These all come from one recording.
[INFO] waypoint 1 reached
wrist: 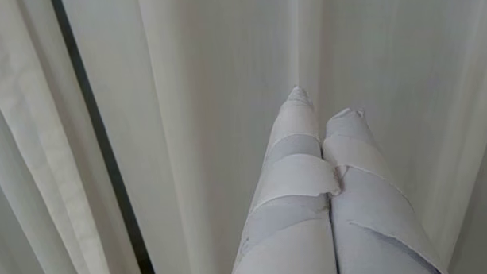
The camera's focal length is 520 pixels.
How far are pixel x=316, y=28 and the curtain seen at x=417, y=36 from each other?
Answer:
~13.1 centimetres
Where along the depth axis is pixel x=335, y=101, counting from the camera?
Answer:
~70.5 centimetres
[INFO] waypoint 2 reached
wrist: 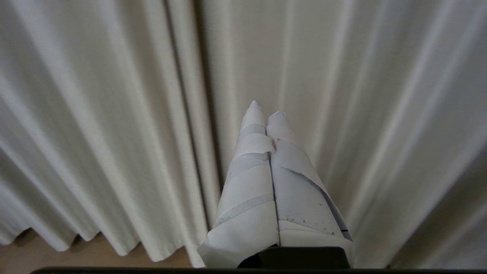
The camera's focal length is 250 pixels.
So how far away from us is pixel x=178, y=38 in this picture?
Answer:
~47.7 centimetres
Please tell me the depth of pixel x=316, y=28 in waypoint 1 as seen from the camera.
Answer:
~61.4 centimetres
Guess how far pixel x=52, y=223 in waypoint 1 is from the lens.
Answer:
~82.0 centimetres
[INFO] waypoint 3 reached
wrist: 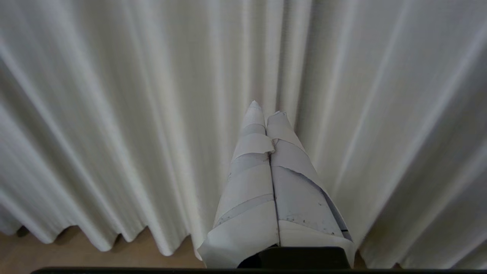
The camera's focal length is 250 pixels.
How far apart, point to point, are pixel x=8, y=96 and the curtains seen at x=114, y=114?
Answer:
~28.8 centimetres
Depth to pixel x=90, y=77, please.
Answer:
~54.3 centimetres
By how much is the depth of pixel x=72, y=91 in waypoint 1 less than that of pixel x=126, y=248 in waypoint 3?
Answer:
41.6 centimetres
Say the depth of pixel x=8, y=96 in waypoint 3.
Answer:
~62.3 centimetres
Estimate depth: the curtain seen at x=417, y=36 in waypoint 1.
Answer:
~63.2 centimetres
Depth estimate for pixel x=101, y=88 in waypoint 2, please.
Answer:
~57.2 centimetres
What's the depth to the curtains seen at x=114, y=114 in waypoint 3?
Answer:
~61.2 centimetres
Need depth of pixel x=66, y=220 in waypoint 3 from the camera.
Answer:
~109.7 centimetres
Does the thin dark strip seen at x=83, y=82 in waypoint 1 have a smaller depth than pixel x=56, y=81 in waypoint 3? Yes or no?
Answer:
no
